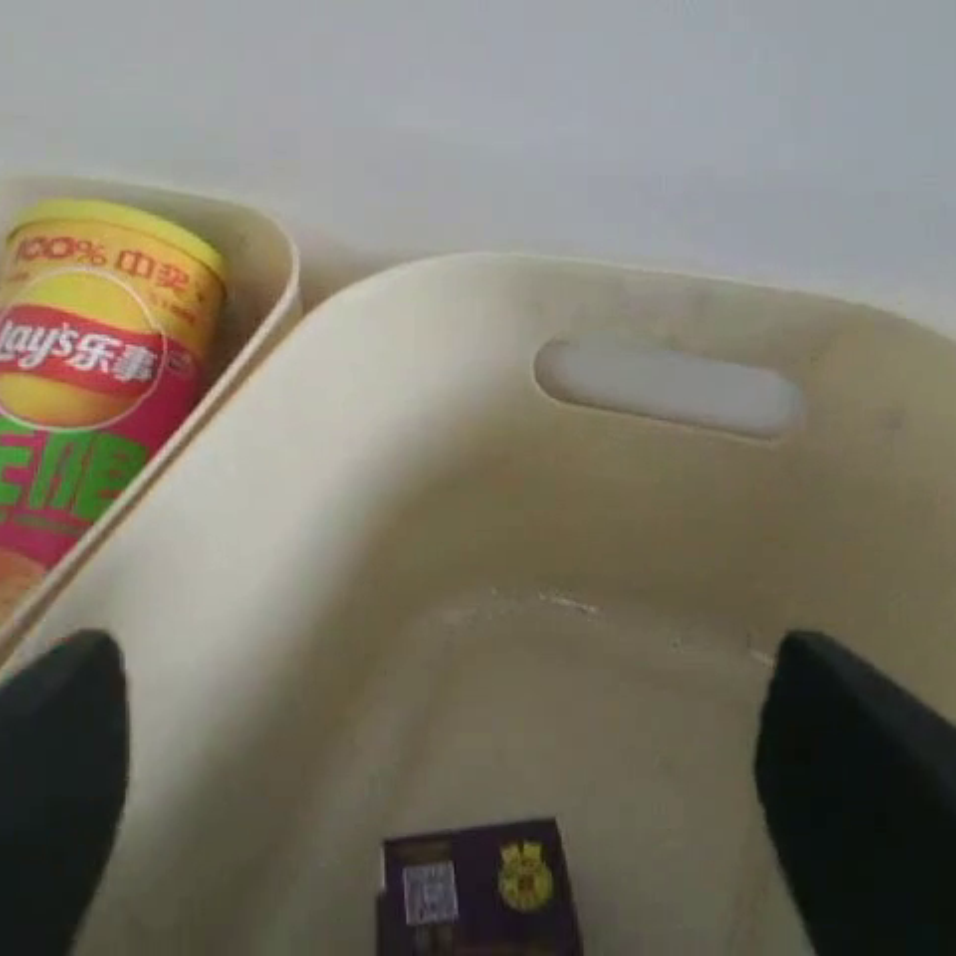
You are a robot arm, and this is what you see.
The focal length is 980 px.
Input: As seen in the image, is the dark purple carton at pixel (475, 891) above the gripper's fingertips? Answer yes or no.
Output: no
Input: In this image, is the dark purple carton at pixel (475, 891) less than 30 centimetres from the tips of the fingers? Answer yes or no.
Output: yes
